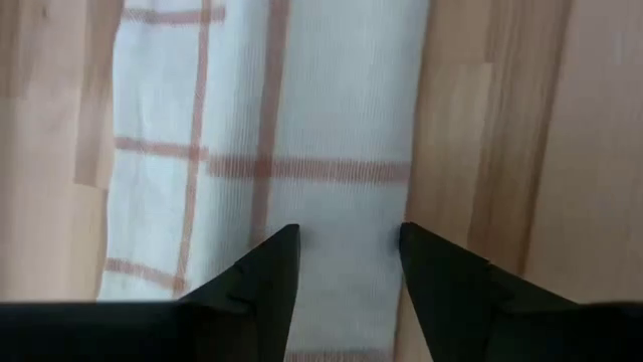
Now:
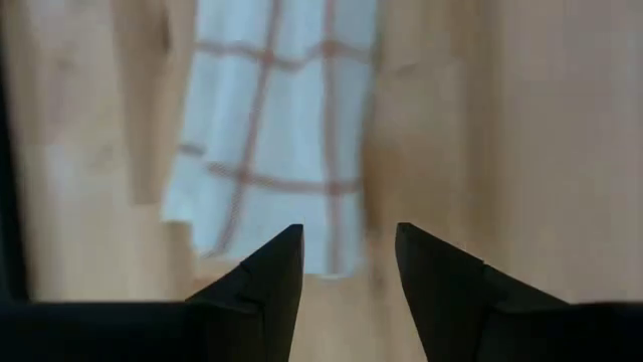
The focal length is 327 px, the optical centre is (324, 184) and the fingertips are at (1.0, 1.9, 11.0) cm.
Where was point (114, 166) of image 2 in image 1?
[65, 135]
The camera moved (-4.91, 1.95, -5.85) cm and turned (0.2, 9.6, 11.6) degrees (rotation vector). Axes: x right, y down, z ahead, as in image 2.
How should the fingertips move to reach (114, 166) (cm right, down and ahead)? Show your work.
Match in image 1: (65, 135)
Lens distortion: small
Corrected for the turn = (65, 135) rotated by (-0.2, -9.6, -11.6) degrees = (-44, 196)
Shift in x = -44 - 114 = -158 px
Pixels from centre = -44 - 324 = -368 px
Depth = (focal length * move right - pixels from centre * move ahead) / shift = (327 * (-4.91) - (-368) * (-5.85)) / (-158) = (-1605.57 - 2152.8) / (-158) = -3758.37 / (-158) = 23.8 cm
Right of the camera ≈ -15.5 cm
Down from the camera ≈ -1.3 cm
From the fingertips = (right, down, depth) - fingertips = (-15.5, -1.3, 23.8) - (1.0, 1.9, 11.0) = (-16.5, -3.2, 12.8) cm
Between the fingers? no
